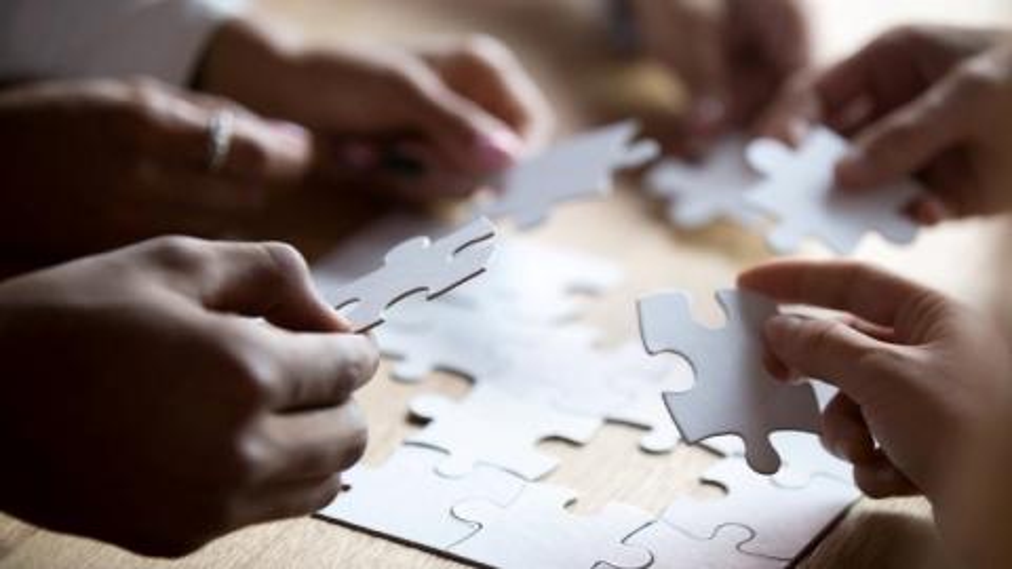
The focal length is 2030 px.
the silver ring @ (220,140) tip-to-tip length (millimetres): 20
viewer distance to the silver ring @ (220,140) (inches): 25.7
